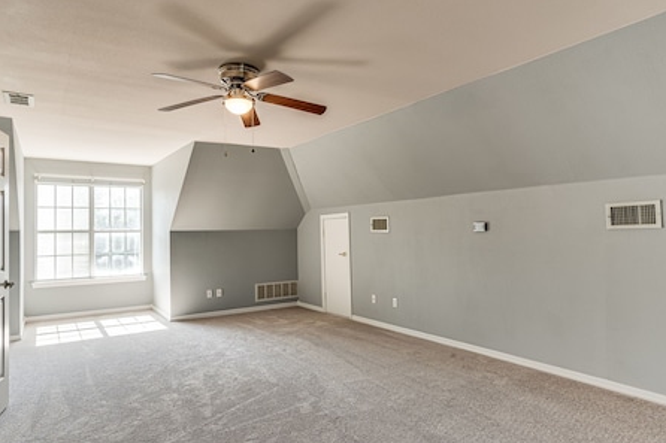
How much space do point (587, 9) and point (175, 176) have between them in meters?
5.35

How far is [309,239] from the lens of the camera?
7695 mm

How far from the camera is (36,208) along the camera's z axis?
21.9 ft

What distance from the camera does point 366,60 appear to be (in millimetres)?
3127

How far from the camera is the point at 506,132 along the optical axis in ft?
13.2

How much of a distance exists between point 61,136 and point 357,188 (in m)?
3.80

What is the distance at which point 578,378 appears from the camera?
3.92 m

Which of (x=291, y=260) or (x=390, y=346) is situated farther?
(x=291, y=260)

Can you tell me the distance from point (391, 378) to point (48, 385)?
3.21 meters

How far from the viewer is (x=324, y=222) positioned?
729 cm

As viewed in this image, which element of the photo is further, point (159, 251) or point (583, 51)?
point (159, 251)

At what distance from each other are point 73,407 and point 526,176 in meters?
4.53

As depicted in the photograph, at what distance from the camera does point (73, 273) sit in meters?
6.94

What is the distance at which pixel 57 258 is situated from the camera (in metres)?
6.83

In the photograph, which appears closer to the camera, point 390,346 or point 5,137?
point 5,137

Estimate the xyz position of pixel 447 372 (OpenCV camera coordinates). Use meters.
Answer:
(1.11, 1.47, 4.17)

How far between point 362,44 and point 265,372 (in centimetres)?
312

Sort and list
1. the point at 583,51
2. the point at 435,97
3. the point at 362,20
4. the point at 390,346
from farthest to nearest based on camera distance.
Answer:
the point at 390,346
the point at 435,97
the point at 583,51
the point at 362,20

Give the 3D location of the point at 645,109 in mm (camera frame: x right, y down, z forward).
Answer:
(2232, -795, 3189)

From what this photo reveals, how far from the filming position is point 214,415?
10.6 ft

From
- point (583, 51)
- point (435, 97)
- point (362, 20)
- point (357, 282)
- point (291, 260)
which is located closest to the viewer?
point (362, 20)

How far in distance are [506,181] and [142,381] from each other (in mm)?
4101

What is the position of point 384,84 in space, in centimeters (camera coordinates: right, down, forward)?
(42, -113, 362)
